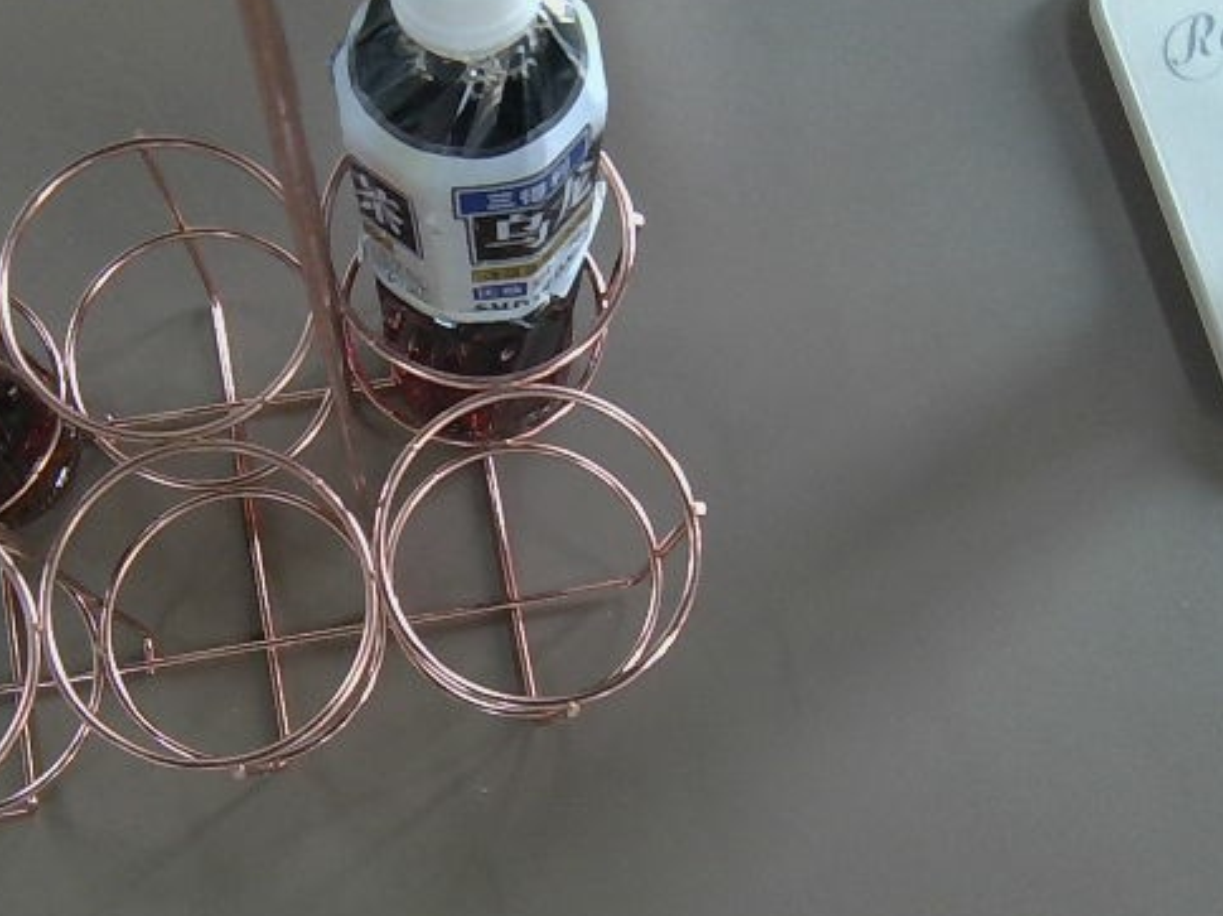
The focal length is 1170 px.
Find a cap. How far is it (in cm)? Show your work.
Position in the image: (455, 23)
Endpoints: (399, 22), (530, 22)
Apparent span = 530 - 399 = 131 px
Real span ≈ 2.6 cm
Distance = focal length * real span / apparent span = 1170 * 2.6 / 131 = 23.2 cm
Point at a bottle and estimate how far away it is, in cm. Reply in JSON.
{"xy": [472, 97], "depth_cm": 24.9}
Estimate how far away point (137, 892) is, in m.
0.400
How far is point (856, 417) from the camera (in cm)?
43.8
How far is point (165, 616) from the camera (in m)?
0.414
